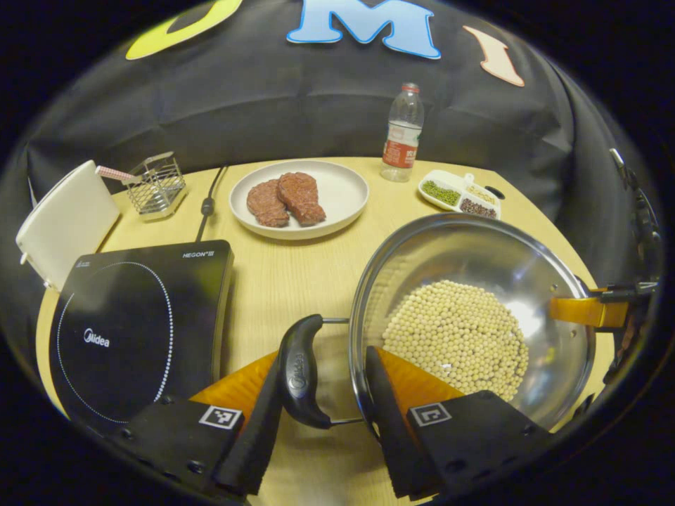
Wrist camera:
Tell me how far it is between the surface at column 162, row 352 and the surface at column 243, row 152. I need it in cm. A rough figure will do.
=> 44
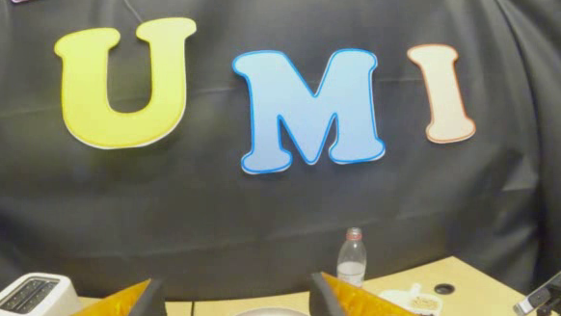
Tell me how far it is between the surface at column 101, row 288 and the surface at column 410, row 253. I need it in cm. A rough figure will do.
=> 80
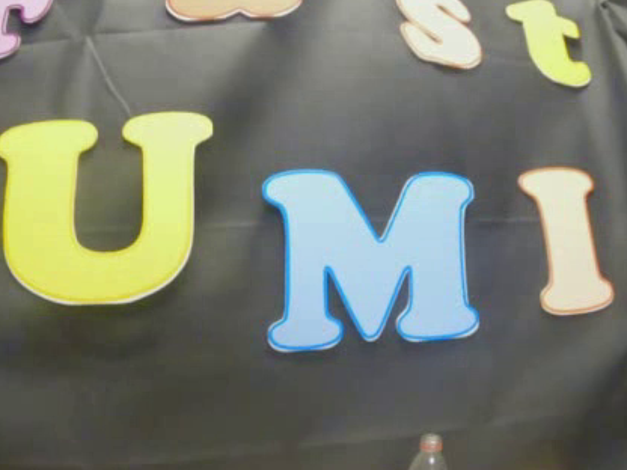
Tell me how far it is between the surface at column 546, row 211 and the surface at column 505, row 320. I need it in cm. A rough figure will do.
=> 24
